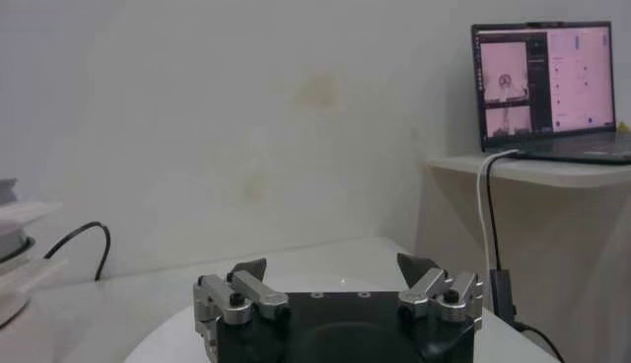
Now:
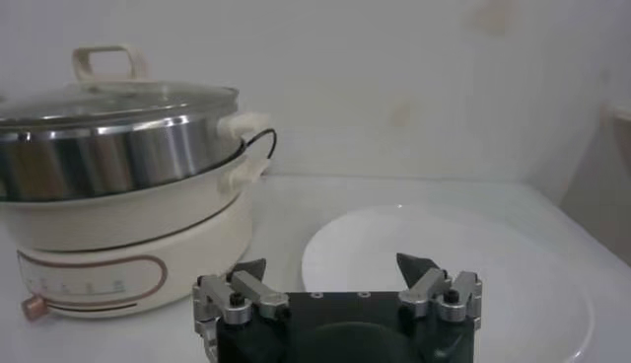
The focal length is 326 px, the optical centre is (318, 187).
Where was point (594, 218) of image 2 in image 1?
[443, 257]
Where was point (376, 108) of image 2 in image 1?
[222, 184]
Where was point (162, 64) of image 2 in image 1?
out of view
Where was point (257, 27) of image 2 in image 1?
[72, 112]
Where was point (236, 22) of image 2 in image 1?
[43, 107]
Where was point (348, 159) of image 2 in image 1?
[202, 243]
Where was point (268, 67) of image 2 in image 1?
[91, 154]
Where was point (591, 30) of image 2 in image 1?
[393, 101]
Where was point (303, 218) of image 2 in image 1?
[137, 324]
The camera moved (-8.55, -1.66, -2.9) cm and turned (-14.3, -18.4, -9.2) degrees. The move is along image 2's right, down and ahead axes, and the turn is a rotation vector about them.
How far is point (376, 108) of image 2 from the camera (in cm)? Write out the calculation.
Match in image 1: (222, 184)
Lens distortion: small
Without the rotation = (222, 184) rotated by (14.3, 18.4, 9.2) degrees = (336, 95)
Parallax in x = 336 − 376 = -40 px
Pixels from centre = 336 − 318 = 18 px
Depth = (focal length × move right − pixels from centre × move ahead) ÷ parallax = (326 × (-8.55) − 18 × (-2.9)) ÷ (-40) = (-2787.3 − (-52.2)) ÷ (-40) = -2735.1 ÷ (-40) = 68.4 cm
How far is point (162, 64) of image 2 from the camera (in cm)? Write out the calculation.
Match in image 1: out of view, so can't triangulate
Estimated depth ≈ 71.3 cm
